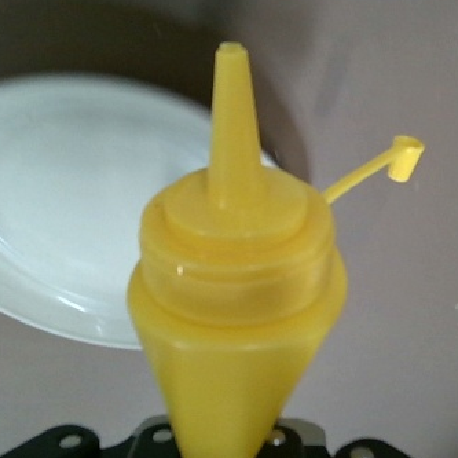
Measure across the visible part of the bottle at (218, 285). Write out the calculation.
Physical size ~ 3.9 cm
Edge pixels: (139, 248), (326, 336)
Size in the image = sqrt((326 - 139)**2 + (336 - 248)**2) = 207 px
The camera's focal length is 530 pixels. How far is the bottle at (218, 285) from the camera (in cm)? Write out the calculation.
Depth = focal length * physical size / size in the image = 530 * 3.9 / 207 = 10.0 cm
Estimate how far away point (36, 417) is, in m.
0.465
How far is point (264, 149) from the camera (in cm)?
25.5
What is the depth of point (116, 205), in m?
0.277
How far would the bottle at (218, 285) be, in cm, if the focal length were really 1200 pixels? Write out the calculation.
Depth = focal length * physical size / size in the image = 1200 * 3.9 / 207 = 22.6 cm
